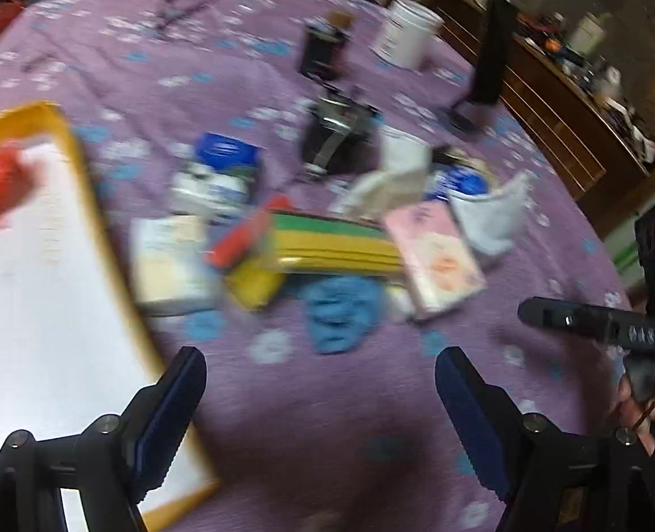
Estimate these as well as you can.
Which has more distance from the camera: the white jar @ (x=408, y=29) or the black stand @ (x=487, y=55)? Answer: The white jar.
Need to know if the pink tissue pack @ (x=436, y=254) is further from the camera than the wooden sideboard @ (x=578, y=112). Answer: No.
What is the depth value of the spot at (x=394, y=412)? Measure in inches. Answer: 8.5 inches.
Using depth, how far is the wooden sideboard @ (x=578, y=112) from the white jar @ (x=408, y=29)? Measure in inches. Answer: 29.6 inches.
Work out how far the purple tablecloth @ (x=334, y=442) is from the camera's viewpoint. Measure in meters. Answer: 0.194 meters.
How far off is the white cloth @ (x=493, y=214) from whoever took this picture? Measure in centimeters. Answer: 25.5 centimeters.
